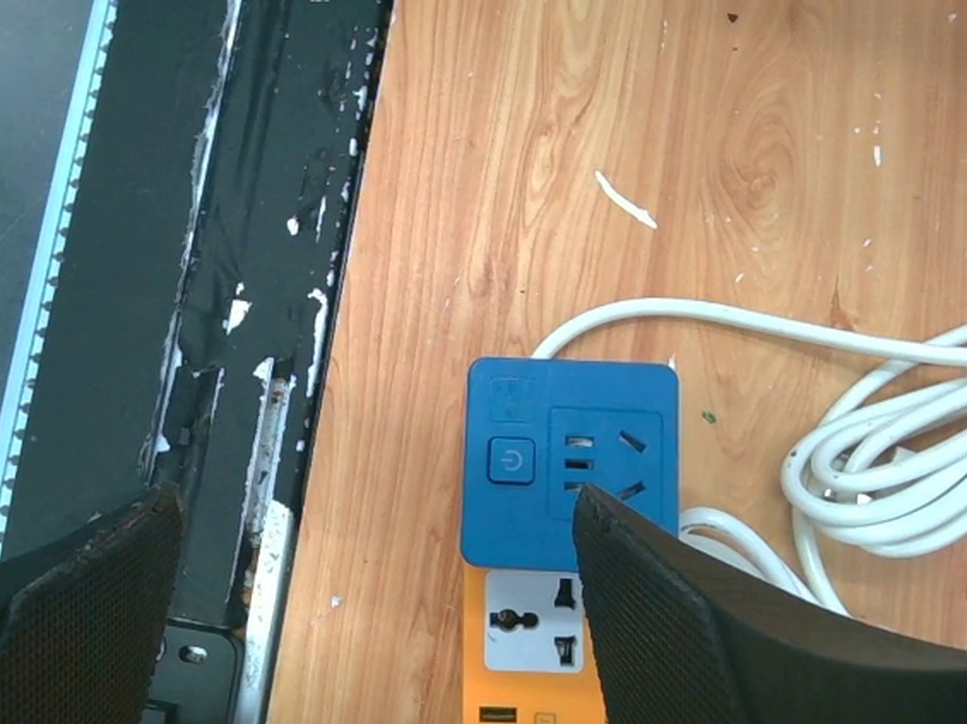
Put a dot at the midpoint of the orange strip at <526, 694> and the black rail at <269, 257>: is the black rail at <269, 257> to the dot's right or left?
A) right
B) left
B
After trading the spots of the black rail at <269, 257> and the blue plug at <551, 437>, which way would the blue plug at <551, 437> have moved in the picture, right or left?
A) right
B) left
B
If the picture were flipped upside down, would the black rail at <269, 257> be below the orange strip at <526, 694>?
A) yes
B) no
A
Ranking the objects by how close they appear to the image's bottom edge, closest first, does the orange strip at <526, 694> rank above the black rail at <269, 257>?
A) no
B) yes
B
